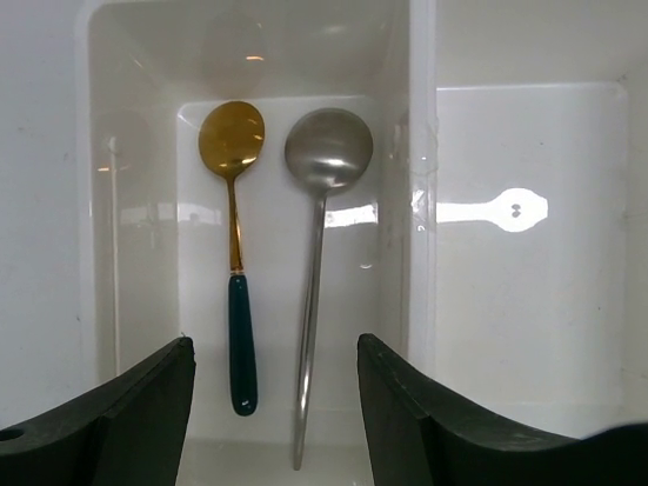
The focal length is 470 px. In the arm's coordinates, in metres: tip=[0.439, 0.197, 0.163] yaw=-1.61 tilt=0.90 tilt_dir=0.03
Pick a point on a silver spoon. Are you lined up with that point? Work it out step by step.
Silver spoon: at (329, 144)
Where the gripper would land if it went straight down: (302, 323)
Offset right in the image ≈ 0.018 m
Offset up in the image ≈ 0.100 m
Image right, in the arm's axes = (cos(yaw), sin(yaw)) = (cos(-1.61), sin(-1.61)) = (-0.039, -0.999)
Image up, in the arm's axes = (-sin(yaw), cos(yaw)) = (0.999, -0.039)
Move = offset right * image right + offset up * image up = 0.018 * (-0.039, -0.999) + 0.100 * (0.999, -0.039) = (0.099, -0.022) m
Target = tip + move = (0.439, 0.197) + (0.099, -0.022) = (0.538, 0.175) m
Length of the move = sqrt(0.099^2 + (-0.022)^2) = 0.101 m
Lined up (within 0.02 m)? 0.101 >= 0.02, so no
